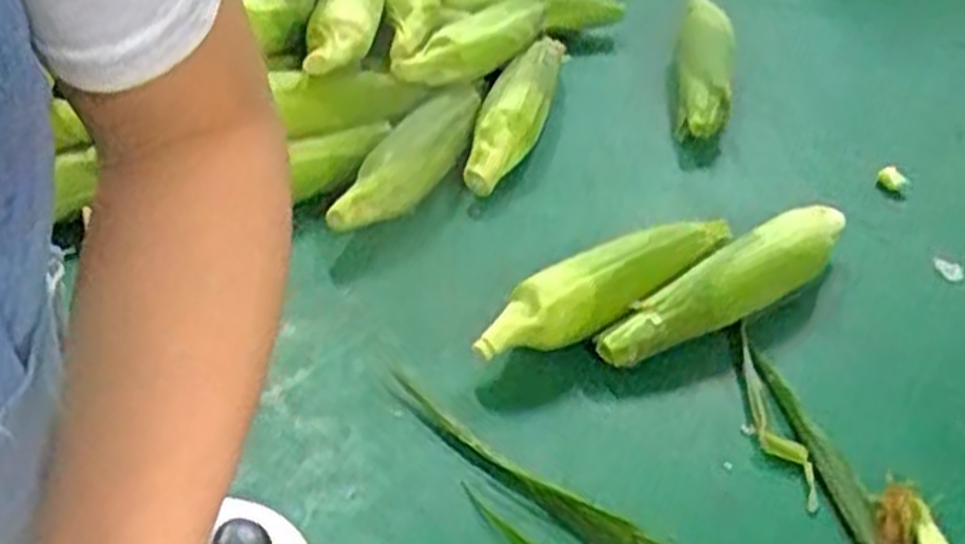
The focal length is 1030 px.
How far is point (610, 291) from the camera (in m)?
0.729
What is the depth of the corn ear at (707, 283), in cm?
77.3
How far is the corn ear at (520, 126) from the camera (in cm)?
95.2
